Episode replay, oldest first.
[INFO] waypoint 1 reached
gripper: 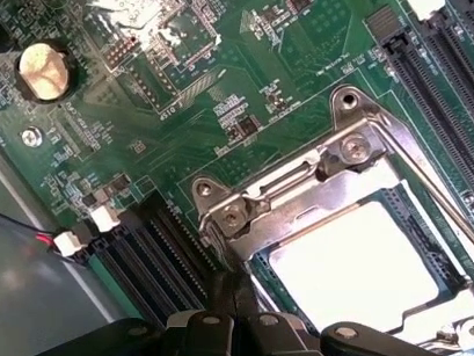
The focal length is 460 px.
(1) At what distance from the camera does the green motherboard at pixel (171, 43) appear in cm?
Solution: Approx. 14.7cm.
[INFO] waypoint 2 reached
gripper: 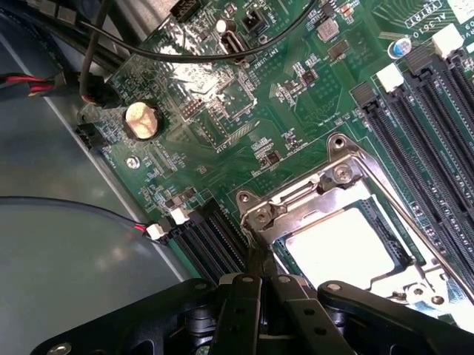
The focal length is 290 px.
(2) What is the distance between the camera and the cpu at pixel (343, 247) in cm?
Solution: Approx. 14.5cm.
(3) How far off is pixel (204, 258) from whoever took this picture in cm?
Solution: Approx. 17.7cm.
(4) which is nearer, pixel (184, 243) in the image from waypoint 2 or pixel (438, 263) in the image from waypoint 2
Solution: Pixel (438, 263) in the image from waypoint 2.
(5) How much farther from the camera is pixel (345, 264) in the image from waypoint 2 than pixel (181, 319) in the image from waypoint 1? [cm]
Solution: 2.5cm.
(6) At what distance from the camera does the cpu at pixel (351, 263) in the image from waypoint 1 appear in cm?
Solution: Approx. 15.2cm.
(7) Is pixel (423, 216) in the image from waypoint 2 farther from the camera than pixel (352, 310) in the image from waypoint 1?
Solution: No.
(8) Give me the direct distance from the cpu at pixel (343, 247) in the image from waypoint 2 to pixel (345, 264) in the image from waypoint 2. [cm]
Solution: Approx. 0.9cm.
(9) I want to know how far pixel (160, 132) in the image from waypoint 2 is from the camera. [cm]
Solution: Approx. 16.2cm.
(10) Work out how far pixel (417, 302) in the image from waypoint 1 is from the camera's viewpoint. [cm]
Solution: Approx. 15.2cm.
